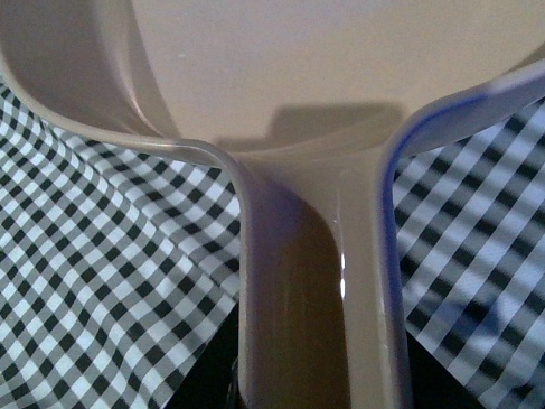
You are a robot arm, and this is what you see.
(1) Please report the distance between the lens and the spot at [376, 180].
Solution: It's about 81 millimeters away.
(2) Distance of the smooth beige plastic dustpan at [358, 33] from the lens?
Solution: Looks like 174 millimeters.
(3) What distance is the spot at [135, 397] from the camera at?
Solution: 261 millimeters or so.
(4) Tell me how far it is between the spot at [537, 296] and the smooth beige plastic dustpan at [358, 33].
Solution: Best guess: 161 millimeters.
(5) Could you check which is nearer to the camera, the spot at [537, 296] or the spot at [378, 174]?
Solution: The spot at [378, 174] is closer to the camera.
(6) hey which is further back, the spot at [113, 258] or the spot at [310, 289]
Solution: The spot at [113, 258] sits farther back.
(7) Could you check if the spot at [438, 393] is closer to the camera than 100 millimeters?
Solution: yes
